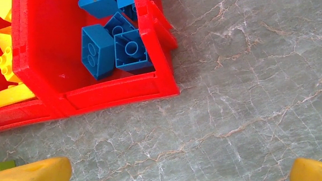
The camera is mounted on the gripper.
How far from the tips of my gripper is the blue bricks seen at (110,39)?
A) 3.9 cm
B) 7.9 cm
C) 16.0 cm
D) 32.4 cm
C)
